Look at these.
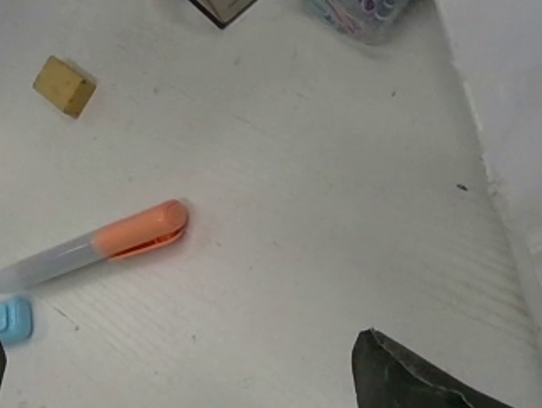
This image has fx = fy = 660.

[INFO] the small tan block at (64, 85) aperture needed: 0.022 metres.
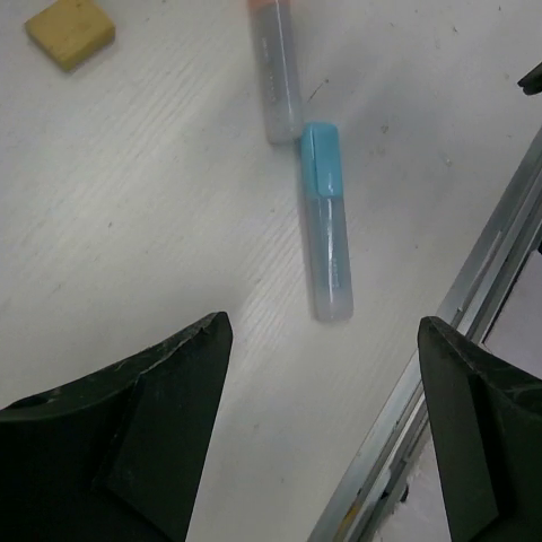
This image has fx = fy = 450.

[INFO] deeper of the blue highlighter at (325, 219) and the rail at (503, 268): The rail.
